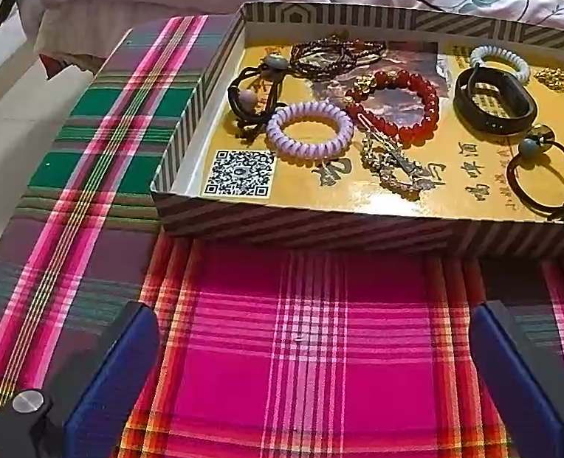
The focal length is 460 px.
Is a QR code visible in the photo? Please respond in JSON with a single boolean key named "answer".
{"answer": true}
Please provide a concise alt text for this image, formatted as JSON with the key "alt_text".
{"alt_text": "A shallow striped box holding bracelets, coiled hair ties and other accessories on a colorful plaid cloth, with two gripper fingers in the foreground."}
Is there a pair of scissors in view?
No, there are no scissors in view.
Tell me the distance from the viewpoint to pixel column 474, row 46. (Unit: centimeters)
35.0
Not the pixel distance, the real one: how far is the striped tray at column 396, row 234 from pixel column 474, row 46, in centimeters?
24.3
